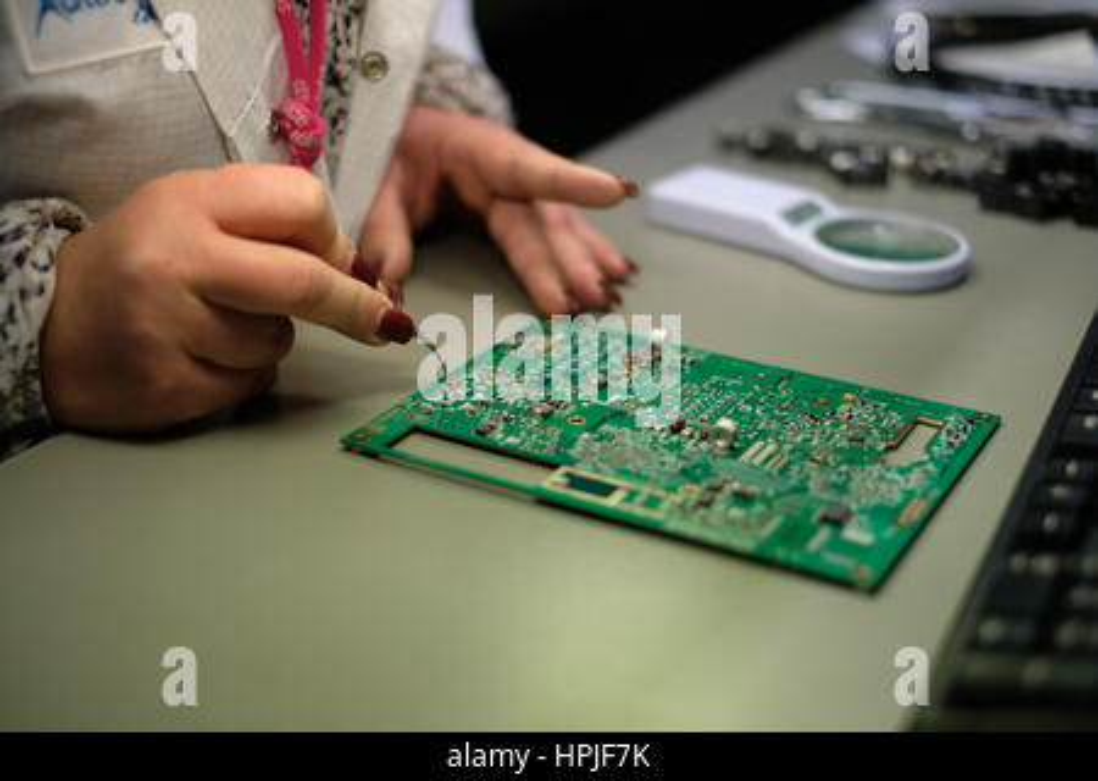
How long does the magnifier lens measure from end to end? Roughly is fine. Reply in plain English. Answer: Somewhere around 5 cm.
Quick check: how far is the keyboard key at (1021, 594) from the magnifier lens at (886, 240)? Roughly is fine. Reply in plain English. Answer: Roughly 23 cm.
